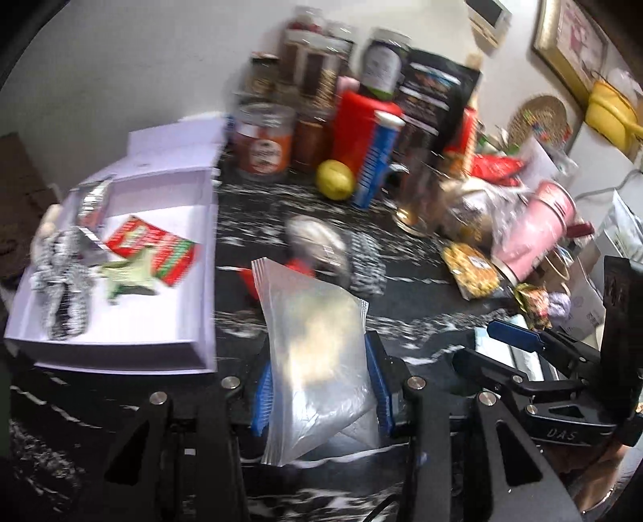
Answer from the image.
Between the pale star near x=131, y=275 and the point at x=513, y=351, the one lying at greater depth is the point at x=513, y=351.
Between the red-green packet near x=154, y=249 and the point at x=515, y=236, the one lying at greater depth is the point at x=515, y=236.
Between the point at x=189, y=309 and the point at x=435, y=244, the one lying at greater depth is the point at x=435, y=244.
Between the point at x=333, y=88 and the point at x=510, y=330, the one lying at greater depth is the point at x=333, y=88.
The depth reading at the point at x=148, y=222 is 25.6 cm.
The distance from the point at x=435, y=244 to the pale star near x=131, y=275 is 39.2 cm.
